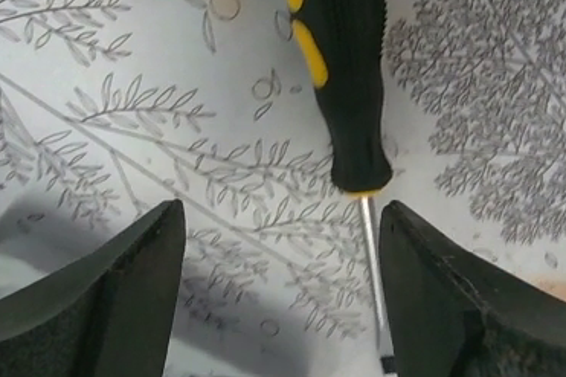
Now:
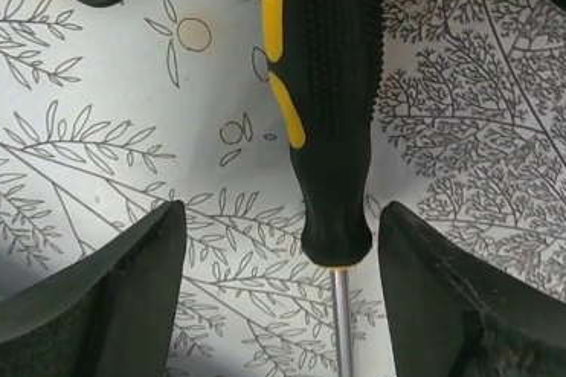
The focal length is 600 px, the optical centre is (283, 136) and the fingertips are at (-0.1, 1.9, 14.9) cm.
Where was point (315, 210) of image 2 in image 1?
[341, 142]
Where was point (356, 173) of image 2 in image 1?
[373, 106]
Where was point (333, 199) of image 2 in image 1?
[355, 129]
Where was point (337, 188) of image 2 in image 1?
[359, 119]
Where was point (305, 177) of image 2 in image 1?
[330, 113]
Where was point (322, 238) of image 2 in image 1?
[349, 168]
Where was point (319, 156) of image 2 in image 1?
[341, 89]
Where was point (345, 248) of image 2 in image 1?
[370, 174]
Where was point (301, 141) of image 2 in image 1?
[324, 78]
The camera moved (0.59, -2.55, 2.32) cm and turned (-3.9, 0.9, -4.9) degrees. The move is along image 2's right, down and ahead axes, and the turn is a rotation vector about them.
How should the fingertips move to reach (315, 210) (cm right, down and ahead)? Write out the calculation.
Match in image 1: (341, 142)
Lens distortion: small
Without the rotation = (341, 142) rotated by (3.9, -0.9, 4.9) degrees = (333, 106)
Parallax in y = 106 − 210 = -104 px
Pixels from centre = 106 − 136 = -30 px
Depth = (focal length × move down − pixels from centre × move ahead) ÷ parallax = (600 × (-2.55) − (-30) × 2.32) ÷ (-104) = (-1530 − (-69.6)) ÷ (-104) = -1460.4 ÷ (-104) = 14.0 cm
Right of the camera = (x − centre x) × depth ÷ focal length = (315 − 283) × 14.0 ÷ 600 = 0.7 cm
Down from the camera = (y − centre y) × depth ÷ focal length = (210 − 136) × 14.0 ÷ 600 = 1.7 cm
From the fingertips = (right, down, depth) − fingertips = (0.7, 1.7, 14.0) − (-0.1, 1.9, 14.9) = (0.8, -0.2, -0.9) cm
Would closing now pinch that exact spot? yes
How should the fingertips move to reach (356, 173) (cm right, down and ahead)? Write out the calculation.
Match in image 1: (373, 106)
Lens distortion: small
Without the rotation = (373, 106) rotated by (3.9, -0.9, 4.9) degrees = (368, 72)
Parallax in y = 72 − 173 = -101 px
Pixels from centre = 72 − 136 = -64 px
Depth = (focal length × move down − pixels from centre × move ahead) ÷ parallax = (600 × (-2.55) − (-64) × 2.32) ÷ (-101) = (-1530 − (-148.48)) ÷ (-101) = -1381.52 ÷ (-101) = 13.7 cm
Right of the camera = (x − centre x) × depth ÷ focal length = (356 − 283) × 13.7 ÷ 600 = 1.7 cm
Down from the camera = (y − centre y) × depth ÷ focal length = (173 − 136) × 13.7 ÷ 600 = 0.8 cm
From the fingertips = (right, down, depth) − fingertips = (1.7, 0.8, 13.7) − (-0.1, 1.9, 14.9) = (1.8, -1.1, -1.2) cm
Would closing now pinch that exact spot? maybe
